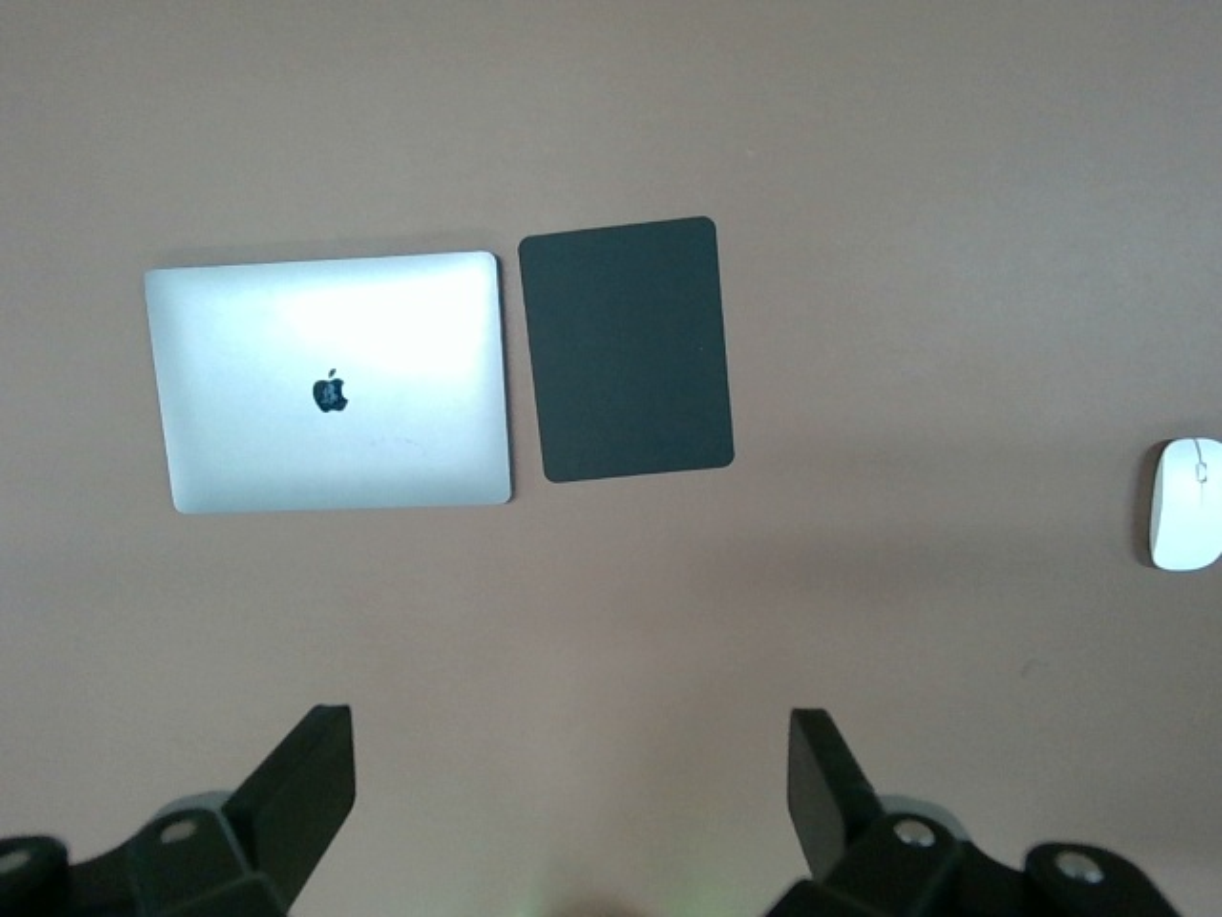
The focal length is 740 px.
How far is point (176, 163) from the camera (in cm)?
61.5
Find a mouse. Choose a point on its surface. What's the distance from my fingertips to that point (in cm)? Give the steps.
Where the fingertips would meet: at (570, 746), depth: about 16.4 cm
Mouse: at (1184, 505), depth: about 60.4 cm
Ahead = object depth - fingertip depth = 60.4 - 16.4 = 44.0 cm
Right of the fingertips: about 47.8 cm
Down from the fingertips: about -3.0 cm
Straight-line distance = sqrt(ahead^2 + right^2 + down^2) = sqrt(44.0^2 + 47.8^2 + (-3.0)^2) = 65.0 cm
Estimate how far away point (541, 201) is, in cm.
60.9
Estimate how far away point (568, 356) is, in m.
0.627
